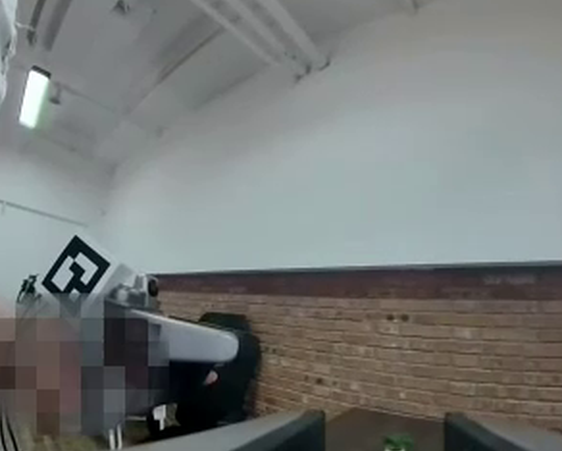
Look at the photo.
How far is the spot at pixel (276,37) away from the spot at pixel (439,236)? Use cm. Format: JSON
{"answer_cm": 162.4}
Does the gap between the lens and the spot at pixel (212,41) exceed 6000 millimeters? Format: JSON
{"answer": false}
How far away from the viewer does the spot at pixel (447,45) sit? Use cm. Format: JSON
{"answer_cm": 130.4}
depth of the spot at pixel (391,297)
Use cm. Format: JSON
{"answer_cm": 123.7}
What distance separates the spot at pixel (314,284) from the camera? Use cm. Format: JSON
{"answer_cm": 156.8}
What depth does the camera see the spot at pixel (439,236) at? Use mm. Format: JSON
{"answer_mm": 1036}
